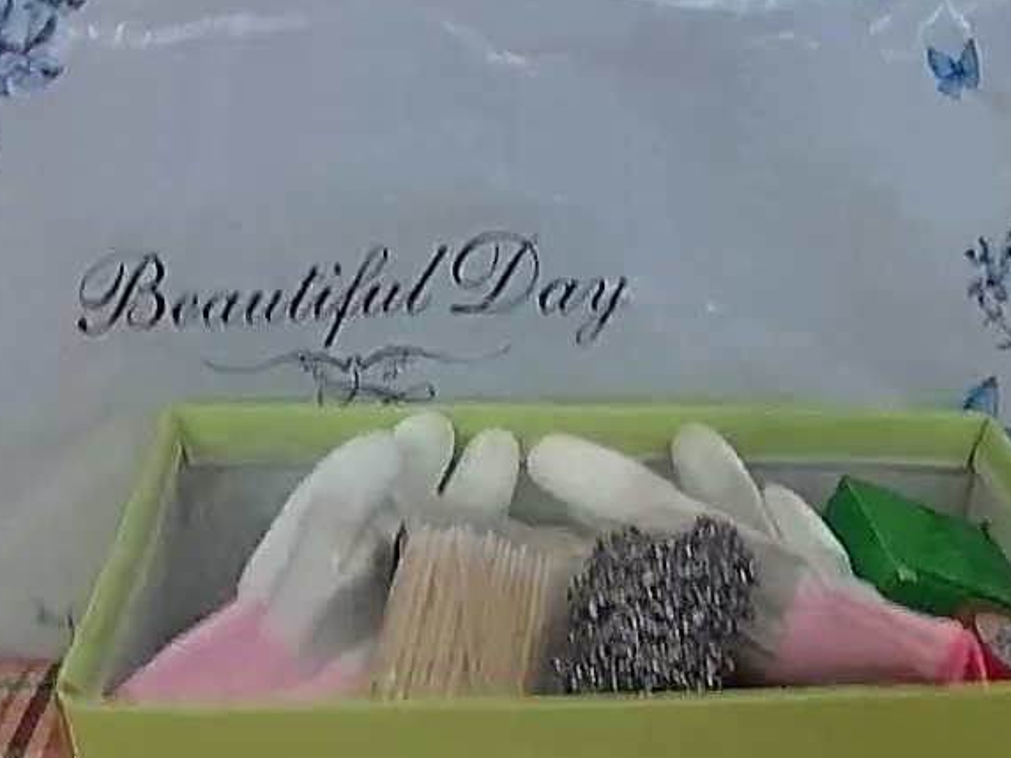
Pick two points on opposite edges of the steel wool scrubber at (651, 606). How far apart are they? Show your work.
Physical size ≈ 4.7 cm
Edge pixels: (564, 606), (755, 606)
Size in the image = 755 - 564 = 191 px
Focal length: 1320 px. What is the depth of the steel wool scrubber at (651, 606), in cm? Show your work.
Distance = focal length · physical size / size in the image = 1320 · 4.7 / 191 = 32.5 cm
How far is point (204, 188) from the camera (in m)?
0.381
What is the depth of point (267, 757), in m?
0.290
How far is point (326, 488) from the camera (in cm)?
36.9
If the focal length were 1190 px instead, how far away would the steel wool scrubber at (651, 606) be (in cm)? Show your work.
Distance = focal length · physical size / size in the image = 1190 · 4.7 / 191 = 29.3 cm
